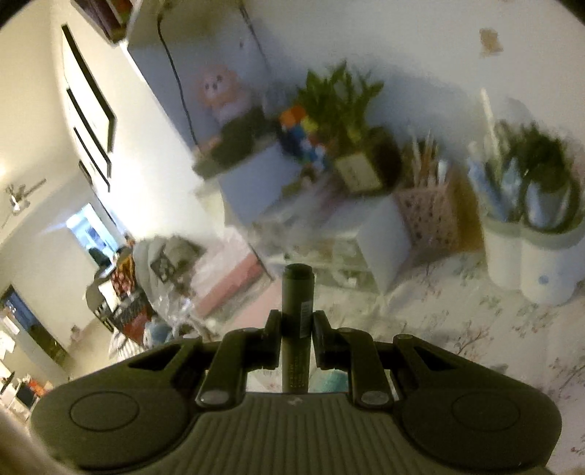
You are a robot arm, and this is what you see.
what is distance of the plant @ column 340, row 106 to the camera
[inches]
12.0
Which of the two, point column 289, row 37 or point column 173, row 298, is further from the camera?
point column 173, row 298
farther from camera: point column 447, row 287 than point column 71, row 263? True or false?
False.
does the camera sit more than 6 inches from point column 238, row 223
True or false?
True.
